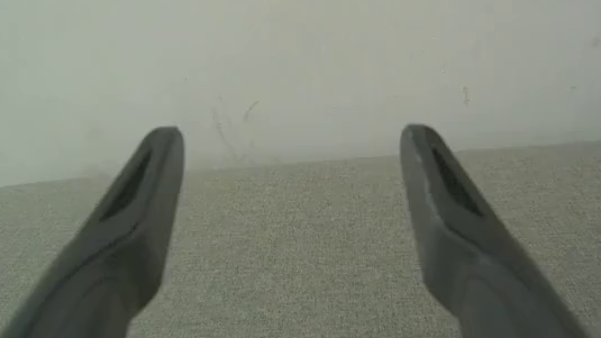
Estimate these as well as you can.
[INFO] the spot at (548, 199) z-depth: 352 millimeters
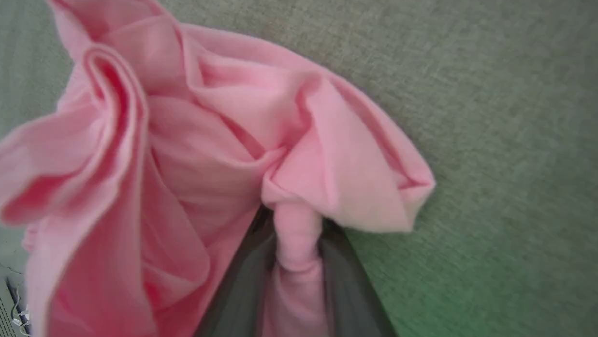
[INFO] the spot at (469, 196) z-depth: 80 millimeters
